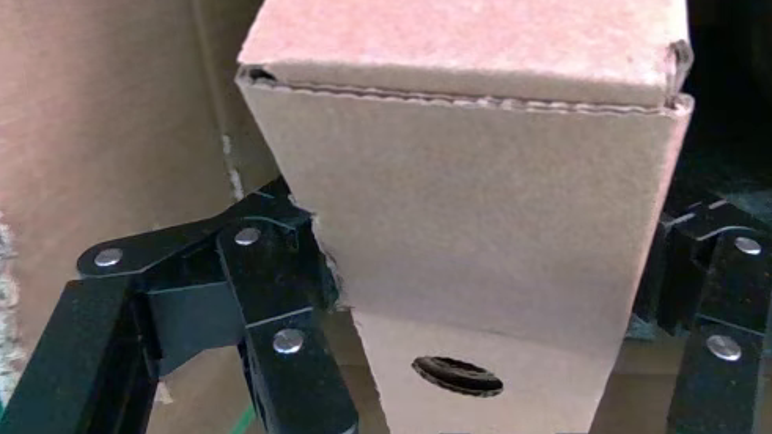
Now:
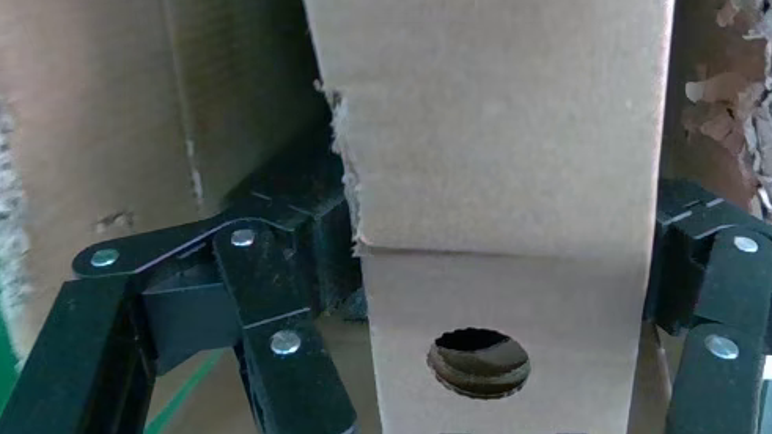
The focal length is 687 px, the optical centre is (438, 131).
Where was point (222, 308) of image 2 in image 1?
on the gripper
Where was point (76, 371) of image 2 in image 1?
on the gripper
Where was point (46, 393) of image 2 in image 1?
on the gripper
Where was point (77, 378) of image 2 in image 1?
on the gripper
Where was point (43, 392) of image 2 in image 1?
on the gripper
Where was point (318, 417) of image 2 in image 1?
on the gripper
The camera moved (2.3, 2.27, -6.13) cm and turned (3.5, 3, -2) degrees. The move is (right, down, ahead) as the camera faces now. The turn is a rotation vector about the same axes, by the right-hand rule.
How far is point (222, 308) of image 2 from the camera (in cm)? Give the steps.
In image 1: it moves with the camera, so can't triangulate
Depth ≈ 12.1 cm
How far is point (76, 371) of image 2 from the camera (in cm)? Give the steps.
In image 1: it moves with the camera, so can't triangulate
Depth ≈ 9.0 cm
